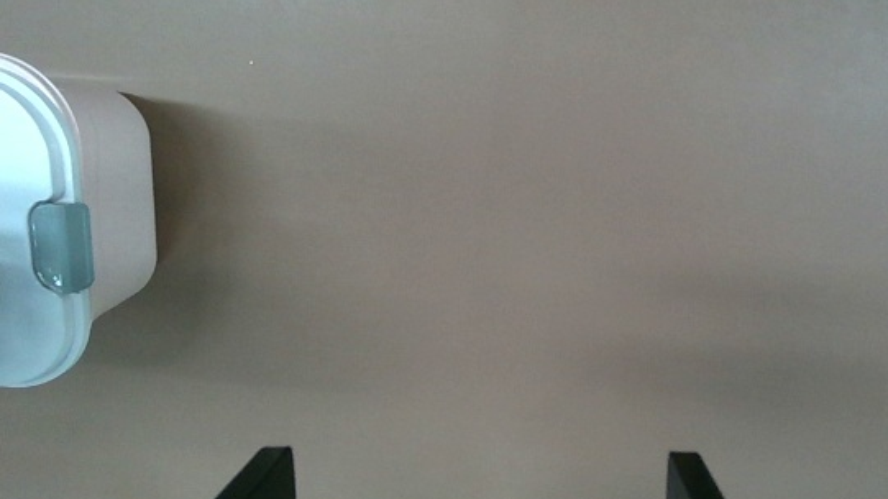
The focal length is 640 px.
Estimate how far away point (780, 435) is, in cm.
64.1
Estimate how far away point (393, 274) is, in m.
0.609
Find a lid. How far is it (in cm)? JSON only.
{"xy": [45, 219], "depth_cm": 43.0}
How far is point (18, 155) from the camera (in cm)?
42.9
